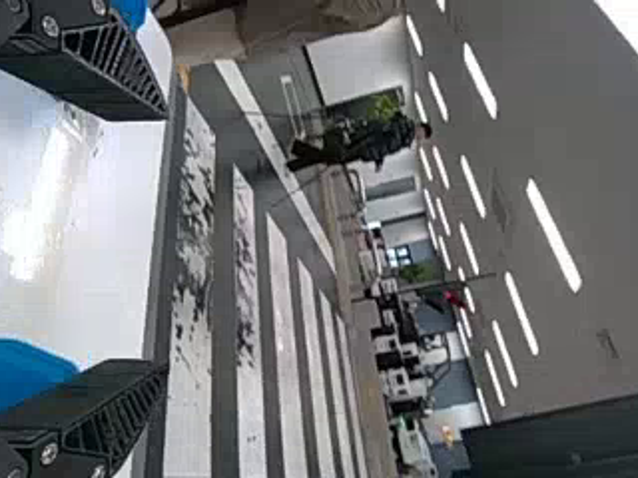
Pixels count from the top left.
Measure how far the surface at (256, 239) and the surface at (331, 261) are from each other. Report lengths in cm.
362
Work out how far the surface at (615, 433) is from the camera's viewpoint. Report lengths in cm.
130
Let me know the depth of the surface at (256, 239). Report lengths in cm.
357
How far back from the lens is the surface at (82, 200) in cm?
53
Please tell me the depth of the surface at (248, 435) as seen from the camera. Report lengths in cm.
257
